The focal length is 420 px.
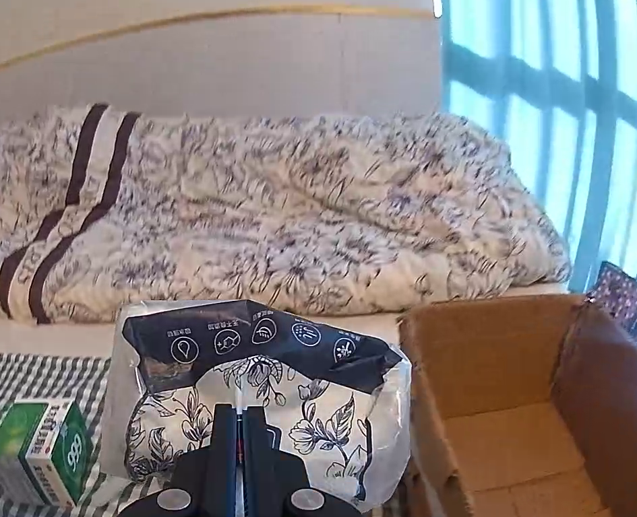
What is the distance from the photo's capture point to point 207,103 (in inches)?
49.62

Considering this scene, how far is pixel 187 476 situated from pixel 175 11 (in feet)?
4.668

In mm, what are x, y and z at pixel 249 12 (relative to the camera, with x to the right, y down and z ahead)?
(-179, -793, 1152)

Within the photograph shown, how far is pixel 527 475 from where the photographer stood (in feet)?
1.134

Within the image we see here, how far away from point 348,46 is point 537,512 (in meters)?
1.286

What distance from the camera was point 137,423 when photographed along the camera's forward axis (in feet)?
0.398

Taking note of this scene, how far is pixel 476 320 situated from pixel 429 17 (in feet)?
3.890

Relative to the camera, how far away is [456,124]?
90.6 centimetres

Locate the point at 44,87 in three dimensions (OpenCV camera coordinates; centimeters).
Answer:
(-94.1, -66.6, 118.1)

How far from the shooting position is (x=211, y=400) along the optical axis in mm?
129

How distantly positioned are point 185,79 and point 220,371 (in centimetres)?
131.4

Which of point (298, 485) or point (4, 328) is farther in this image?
point (4, 328)

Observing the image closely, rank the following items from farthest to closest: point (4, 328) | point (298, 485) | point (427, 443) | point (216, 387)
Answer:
point (4, 328) → point (427, 443) → point (216, 387) → point (298, 485)

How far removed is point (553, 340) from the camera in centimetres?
39.5

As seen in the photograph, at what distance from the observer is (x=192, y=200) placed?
0.871m

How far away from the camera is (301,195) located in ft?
2.815

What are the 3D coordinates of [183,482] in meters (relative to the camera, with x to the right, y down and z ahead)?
(-0.029, 0.050, 0.080)

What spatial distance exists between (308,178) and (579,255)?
1.442 m

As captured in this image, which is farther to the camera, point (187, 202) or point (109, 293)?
point (187, 202)

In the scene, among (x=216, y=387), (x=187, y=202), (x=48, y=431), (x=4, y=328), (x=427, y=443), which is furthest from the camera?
(x=187, y=202)

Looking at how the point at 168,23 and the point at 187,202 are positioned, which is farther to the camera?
the point at 168,23

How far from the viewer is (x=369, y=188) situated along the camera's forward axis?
2.565 ft

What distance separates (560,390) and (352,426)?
407 millimetres
